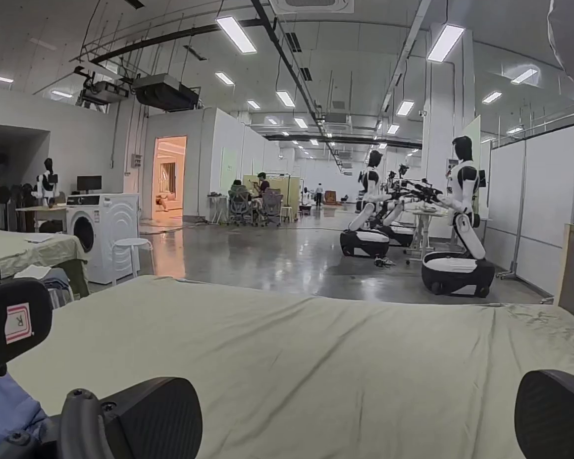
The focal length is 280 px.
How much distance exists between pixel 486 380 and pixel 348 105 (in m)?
9.223

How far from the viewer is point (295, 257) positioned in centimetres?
415.2

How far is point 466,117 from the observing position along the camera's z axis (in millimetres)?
5189

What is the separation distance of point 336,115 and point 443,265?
7.474m

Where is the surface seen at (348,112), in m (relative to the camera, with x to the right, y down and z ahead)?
(1.866, -3.832, 8.556)

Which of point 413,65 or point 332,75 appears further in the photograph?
point 332,75

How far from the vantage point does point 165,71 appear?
7.286 m

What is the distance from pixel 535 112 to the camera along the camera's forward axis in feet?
20.565

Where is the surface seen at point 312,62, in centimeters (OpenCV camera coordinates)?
(52.4, -510.9, 770.2)

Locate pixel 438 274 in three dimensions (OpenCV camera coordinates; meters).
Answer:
(1.394, 0.414, 2.329)

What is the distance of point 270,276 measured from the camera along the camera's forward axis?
318.5cm

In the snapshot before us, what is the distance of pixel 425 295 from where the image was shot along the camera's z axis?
2391mm

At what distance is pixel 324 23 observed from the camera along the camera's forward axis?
20.274ft

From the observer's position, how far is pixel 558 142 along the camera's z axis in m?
1.842

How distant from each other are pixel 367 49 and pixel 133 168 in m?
7.143

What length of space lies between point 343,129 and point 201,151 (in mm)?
4406

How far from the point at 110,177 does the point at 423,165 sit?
8231 mm

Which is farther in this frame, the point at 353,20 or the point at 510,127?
the point at 510,127

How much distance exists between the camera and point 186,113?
754.5 cm

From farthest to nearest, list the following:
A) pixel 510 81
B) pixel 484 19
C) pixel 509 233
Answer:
pixel 510 81 > pixel 484 19 > pixel 509 233

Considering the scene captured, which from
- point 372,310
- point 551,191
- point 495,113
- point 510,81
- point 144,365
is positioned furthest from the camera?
point 495,113

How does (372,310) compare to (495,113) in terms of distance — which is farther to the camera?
(495,113)

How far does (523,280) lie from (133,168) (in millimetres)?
9108
